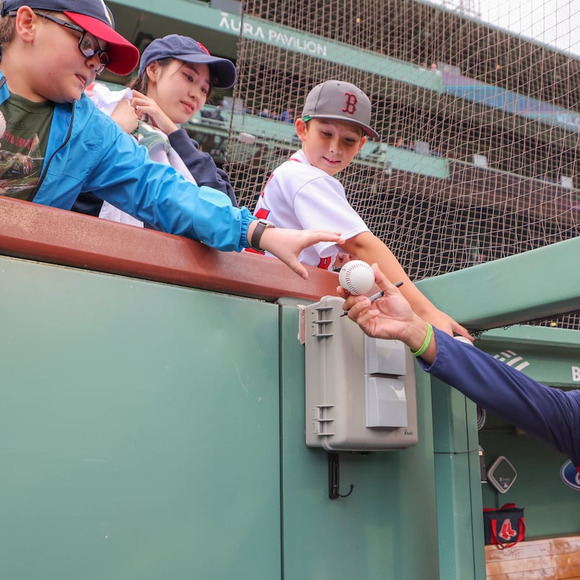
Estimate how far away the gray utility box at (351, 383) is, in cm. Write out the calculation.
Edges: (336, 296), (336, 451)
Physical size ~ 40.0 cm
Size in the image = 451 - 296 = 155 px
Focal length ~ 760 px
Depth = focal length * physical size / size in the image = 760 * 40.0 / 155 = 196.1 cm
